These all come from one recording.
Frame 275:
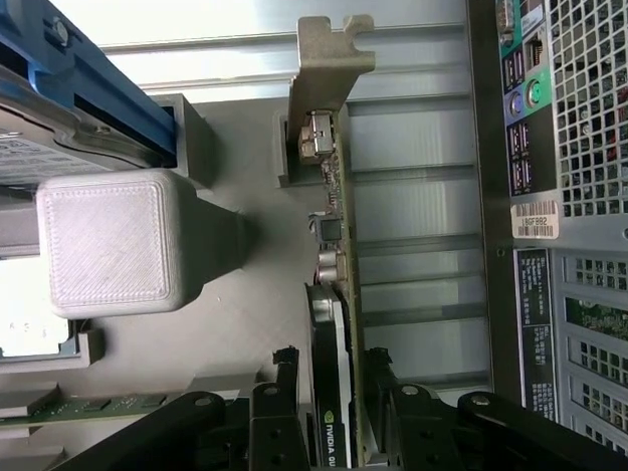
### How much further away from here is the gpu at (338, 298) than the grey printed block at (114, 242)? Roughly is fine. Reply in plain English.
Estimated 3 inches.

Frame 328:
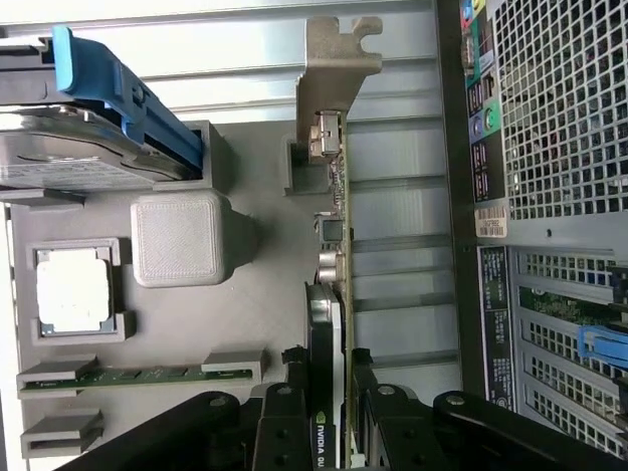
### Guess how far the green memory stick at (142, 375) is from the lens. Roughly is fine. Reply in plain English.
About 10 inches from the camera.

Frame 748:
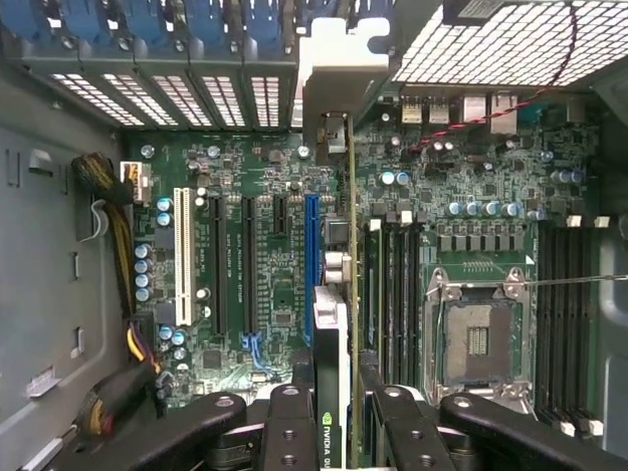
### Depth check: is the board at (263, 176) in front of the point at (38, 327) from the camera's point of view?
No.

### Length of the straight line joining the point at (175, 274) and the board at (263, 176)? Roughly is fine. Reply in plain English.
Close to 3 inches.

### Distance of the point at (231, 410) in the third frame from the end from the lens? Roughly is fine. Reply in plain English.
Estimated at 4 inches.

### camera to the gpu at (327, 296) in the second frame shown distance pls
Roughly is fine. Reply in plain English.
6 inches, roughly.

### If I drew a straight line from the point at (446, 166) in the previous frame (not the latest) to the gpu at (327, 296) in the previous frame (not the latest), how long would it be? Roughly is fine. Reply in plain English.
Estimated: 6 inches.

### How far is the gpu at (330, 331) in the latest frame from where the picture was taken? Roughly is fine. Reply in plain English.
The camera is 5 inches from the gpu at (330, 331) in the latest frame.

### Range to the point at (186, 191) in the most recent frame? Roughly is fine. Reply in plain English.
It's about 10 inches away.

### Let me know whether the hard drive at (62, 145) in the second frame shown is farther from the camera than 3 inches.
Yes.

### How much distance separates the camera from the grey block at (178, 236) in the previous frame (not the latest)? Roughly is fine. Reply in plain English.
Its depth is about 5 inches.

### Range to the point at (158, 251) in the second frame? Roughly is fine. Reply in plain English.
It's roughly 5 inches from the lens.

